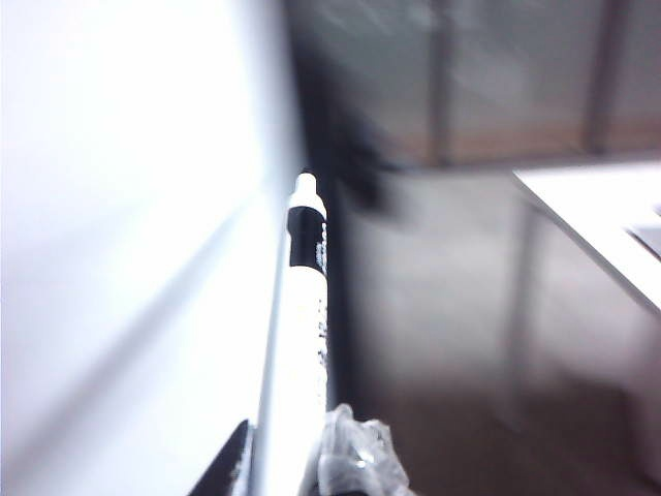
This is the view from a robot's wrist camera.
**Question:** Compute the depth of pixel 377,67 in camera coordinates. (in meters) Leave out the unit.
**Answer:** 2.41

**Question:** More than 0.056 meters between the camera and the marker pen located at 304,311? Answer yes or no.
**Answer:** Yes.

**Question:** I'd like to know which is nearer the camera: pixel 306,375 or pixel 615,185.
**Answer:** pixel 306,375

